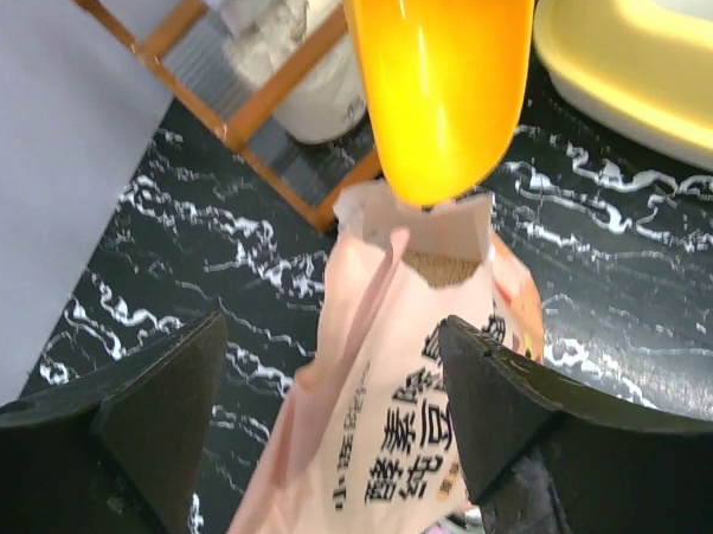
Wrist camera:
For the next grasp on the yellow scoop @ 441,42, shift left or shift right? right
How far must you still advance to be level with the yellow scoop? 8 cm
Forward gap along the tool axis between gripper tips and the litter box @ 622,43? 25 cm
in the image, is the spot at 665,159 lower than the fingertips no
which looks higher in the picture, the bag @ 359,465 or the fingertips the fingertips
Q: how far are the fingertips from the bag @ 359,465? 11 cm
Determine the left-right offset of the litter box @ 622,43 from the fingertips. right by 20 cm
